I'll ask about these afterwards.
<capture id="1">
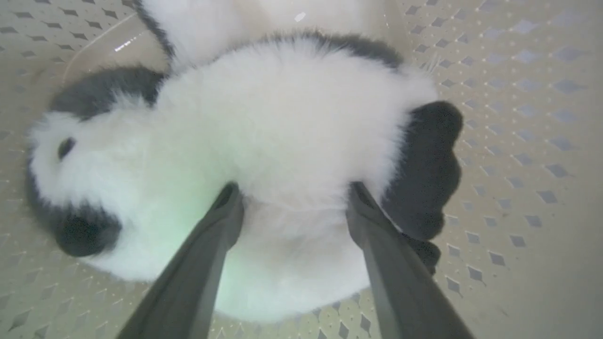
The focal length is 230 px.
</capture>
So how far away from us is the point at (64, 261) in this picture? 132mm
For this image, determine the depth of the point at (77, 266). 137mm
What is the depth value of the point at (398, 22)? 155mm
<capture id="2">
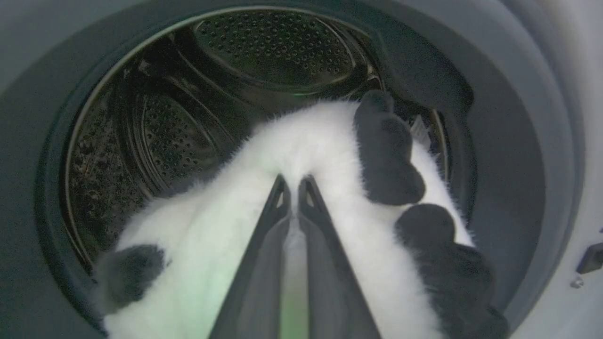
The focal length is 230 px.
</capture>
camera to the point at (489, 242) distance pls 144mm
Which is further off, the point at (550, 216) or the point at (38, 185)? the point at (38, 185)
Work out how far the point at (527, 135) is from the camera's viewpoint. 101mm
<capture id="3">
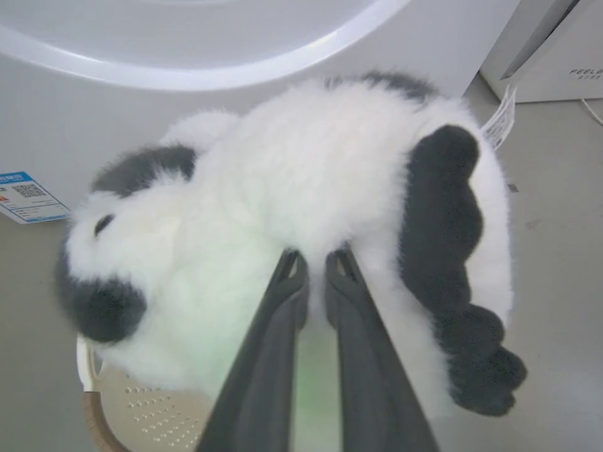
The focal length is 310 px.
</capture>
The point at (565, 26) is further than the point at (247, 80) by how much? 183mm
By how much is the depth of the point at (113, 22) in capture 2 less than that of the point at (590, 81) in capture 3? 533mm
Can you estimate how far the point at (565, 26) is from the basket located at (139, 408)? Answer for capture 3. 840mm
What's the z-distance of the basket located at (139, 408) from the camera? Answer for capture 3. 288mm
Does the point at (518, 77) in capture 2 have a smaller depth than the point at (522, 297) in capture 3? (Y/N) Y
